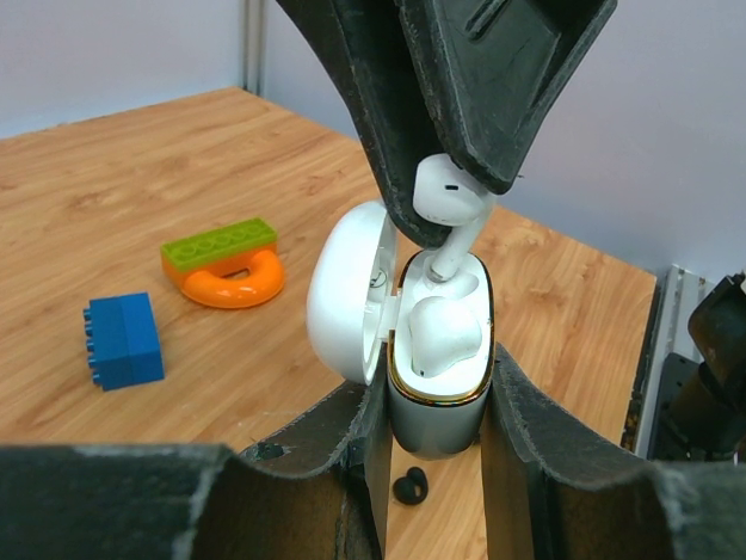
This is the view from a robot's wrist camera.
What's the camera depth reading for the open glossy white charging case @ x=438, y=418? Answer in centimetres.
Its depth is about 10.2 centimetres.
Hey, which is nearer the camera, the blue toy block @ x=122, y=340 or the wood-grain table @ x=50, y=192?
The nearer one is the blue toy block.
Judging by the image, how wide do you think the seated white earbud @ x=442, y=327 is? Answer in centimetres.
I'd estimate 1.4 centimetres.
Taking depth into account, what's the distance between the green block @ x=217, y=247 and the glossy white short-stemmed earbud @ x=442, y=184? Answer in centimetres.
Close to 40.6 centimetres.
